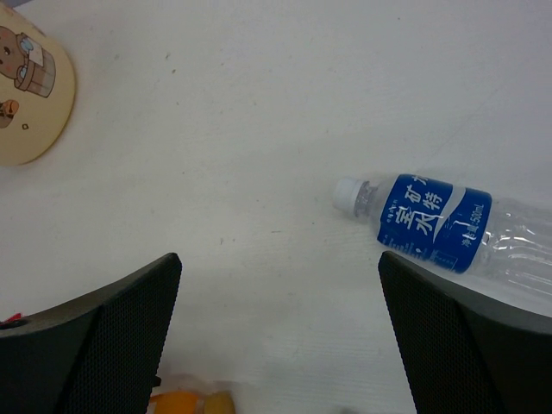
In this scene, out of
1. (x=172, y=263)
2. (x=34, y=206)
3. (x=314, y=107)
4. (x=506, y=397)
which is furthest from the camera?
(x=34, y=206)

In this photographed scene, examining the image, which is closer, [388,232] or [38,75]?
[388,232]

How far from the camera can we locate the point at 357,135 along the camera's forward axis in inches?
13.15

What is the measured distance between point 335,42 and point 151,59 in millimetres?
249

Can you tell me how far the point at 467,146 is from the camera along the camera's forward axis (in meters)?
0.298

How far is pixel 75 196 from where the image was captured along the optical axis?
1.487ft

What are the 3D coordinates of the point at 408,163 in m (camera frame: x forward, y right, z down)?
(0.313, 0.116, -0.045)

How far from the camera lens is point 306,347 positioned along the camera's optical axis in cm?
31.6

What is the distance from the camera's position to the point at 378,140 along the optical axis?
32.6 cm

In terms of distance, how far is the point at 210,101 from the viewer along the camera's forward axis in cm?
40.2

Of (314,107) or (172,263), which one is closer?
(172,263)

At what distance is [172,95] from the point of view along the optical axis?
0.425 m

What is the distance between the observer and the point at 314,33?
0.370 metres

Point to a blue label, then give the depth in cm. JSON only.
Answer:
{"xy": [440, 224], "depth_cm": 23.8}

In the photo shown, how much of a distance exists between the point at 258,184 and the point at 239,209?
0.034 meters

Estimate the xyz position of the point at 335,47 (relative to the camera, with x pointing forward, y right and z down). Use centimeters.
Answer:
(35.8, 5.5, -17.6)

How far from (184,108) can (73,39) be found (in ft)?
0.847

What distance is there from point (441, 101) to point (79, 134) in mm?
459
